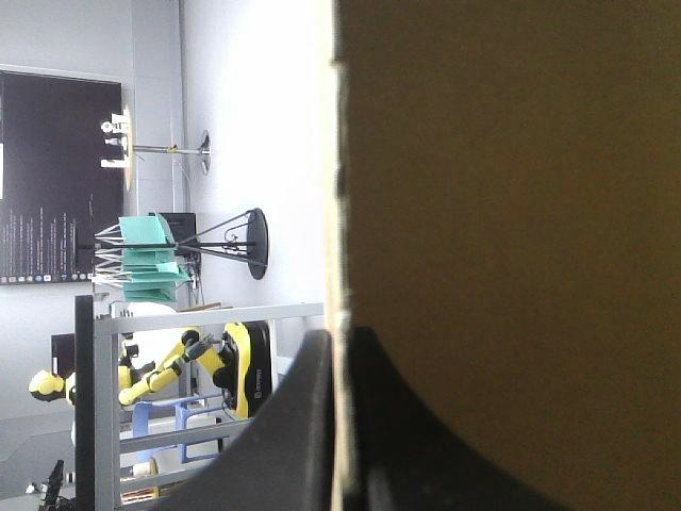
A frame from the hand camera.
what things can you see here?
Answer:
brown panel, black gripper fingers, yellow and black machine, teal pieces on a black stand, dark screen, metal rails, blue plastic frame
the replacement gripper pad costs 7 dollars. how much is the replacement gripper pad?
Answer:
the replacement gripper pad costs 7 dollars.
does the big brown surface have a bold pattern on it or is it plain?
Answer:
it's plain brown with no bold pattern.
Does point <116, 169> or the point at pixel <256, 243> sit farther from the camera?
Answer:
point <116, 169>
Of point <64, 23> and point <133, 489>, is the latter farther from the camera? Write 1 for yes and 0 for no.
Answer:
0
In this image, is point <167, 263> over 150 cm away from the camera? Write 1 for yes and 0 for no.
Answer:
1
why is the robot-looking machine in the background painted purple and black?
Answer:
it isn't purple, it's yellow and black.
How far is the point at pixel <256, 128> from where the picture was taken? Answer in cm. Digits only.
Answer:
351
